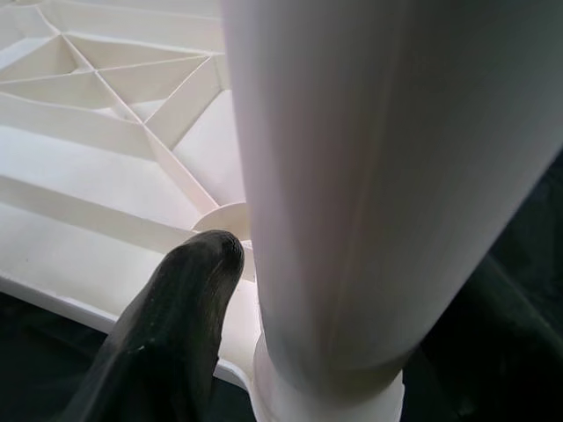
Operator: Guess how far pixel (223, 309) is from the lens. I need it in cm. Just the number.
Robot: 7.5
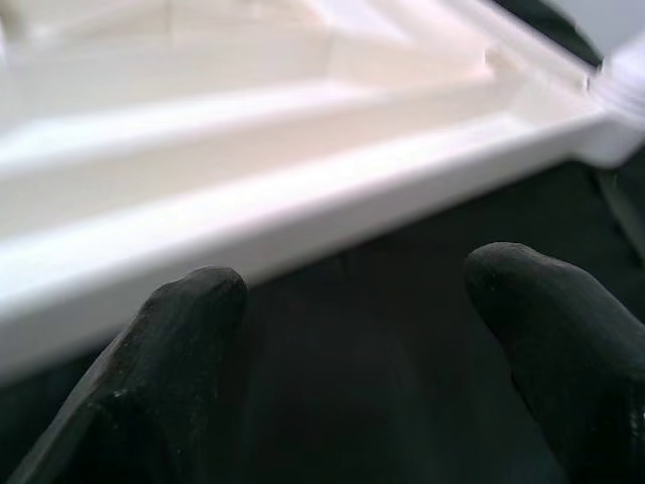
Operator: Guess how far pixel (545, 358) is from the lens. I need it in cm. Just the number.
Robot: 7.0
